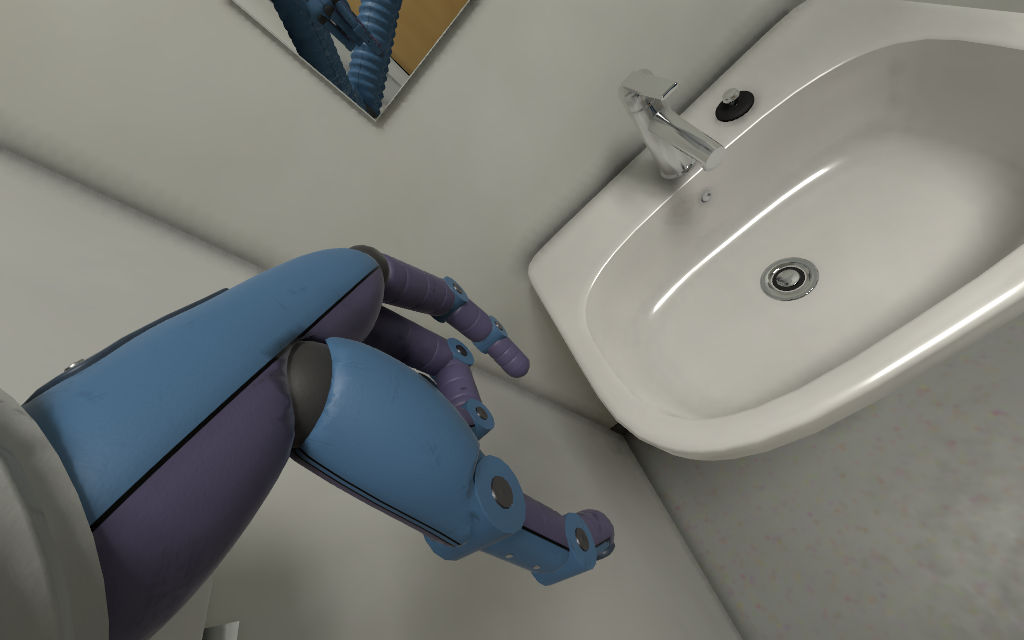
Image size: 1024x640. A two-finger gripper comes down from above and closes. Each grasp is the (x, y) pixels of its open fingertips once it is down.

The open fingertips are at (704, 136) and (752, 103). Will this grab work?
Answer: No

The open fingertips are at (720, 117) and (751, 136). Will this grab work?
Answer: No

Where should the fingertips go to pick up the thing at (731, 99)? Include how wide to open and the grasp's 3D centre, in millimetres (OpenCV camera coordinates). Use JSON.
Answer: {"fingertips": [[710, 118], [758, 92]], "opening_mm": 61, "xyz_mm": [302, -292, 548]}

